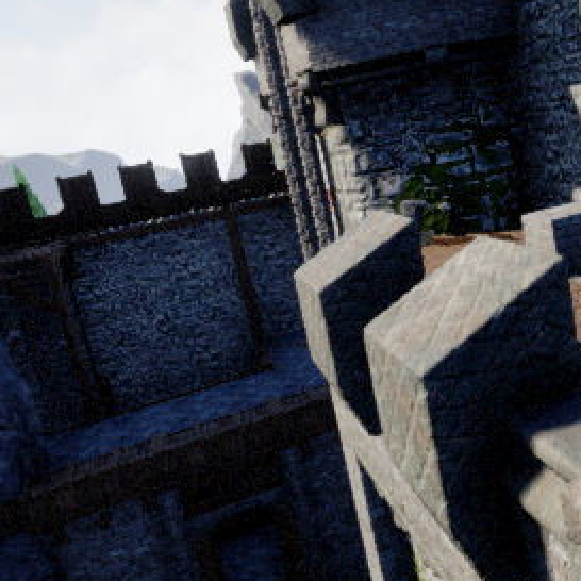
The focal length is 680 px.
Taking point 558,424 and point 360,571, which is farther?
point 360,571

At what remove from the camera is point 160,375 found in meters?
25.3

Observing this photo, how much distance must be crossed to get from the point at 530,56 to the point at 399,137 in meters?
3.61

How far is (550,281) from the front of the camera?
177 inches

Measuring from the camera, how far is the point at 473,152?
15391mm

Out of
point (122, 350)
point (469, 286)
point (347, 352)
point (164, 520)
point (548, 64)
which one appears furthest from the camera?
point (122, 350)

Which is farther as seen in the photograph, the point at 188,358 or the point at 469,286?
the point at 188,358

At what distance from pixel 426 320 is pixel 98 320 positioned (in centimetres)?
2079

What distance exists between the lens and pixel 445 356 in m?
4.48

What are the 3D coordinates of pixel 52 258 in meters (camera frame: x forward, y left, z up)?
(20.65, 6.22, 1.00)

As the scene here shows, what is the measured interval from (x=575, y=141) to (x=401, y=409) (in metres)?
10.6

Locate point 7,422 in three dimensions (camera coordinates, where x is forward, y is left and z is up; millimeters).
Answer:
(19094, 6604, -3108)

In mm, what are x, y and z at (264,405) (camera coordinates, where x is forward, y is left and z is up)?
(19663, 483, -3072)

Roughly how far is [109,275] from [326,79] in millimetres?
11452

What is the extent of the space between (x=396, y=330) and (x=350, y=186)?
12351 millimetres

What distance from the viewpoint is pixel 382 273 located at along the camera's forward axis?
7433 millimetres

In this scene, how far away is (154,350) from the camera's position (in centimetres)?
2513

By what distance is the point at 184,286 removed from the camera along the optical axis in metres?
24.9

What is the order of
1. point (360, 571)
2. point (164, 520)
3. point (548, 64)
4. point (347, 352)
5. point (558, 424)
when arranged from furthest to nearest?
1. point (360, 571)
2. point (164, 520)
3. point (548, 64)
4. point (347, 352)
5. point (558, 424)

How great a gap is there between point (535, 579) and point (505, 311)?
76.8 inches

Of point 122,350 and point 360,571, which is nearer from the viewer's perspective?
point 360,571

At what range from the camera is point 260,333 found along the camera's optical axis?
25599 millimetres

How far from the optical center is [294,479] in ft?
62.8
